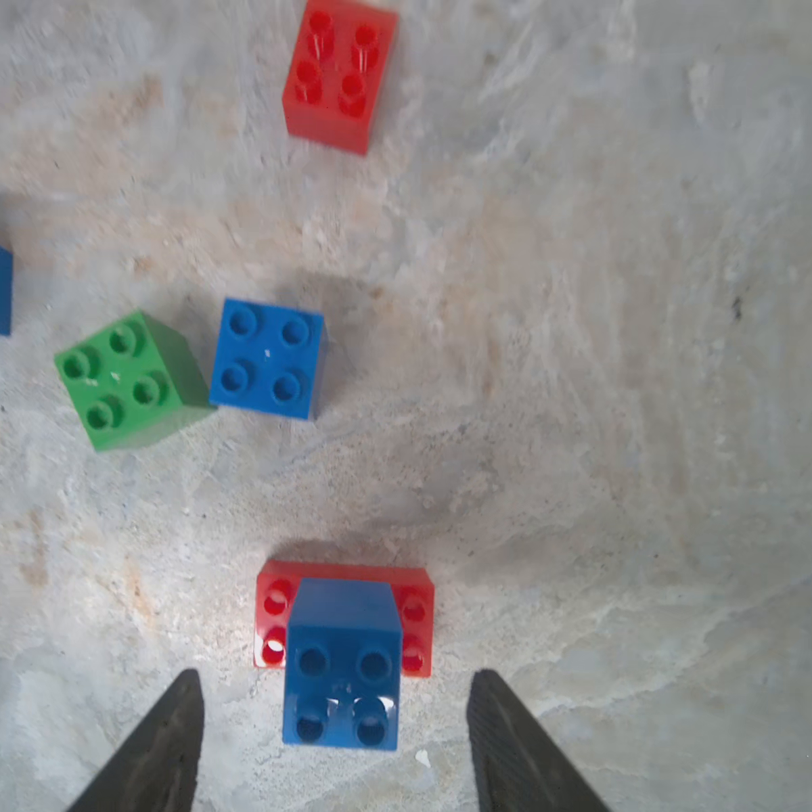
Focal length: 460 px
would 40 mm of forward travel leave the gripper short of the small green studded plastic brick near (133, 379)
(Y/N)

Y

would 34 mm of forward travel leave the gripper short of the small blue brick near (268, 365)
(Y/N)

Y

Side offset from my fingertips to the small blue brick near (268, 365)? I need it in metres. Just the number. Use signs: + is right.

-0.024

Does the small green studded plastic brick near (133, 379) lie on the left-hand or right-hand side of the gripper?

left

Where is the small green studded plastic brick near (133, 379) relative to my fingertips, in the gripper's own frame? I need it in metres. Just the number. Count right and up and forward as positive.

[-0.067, 0.035, 0.072]

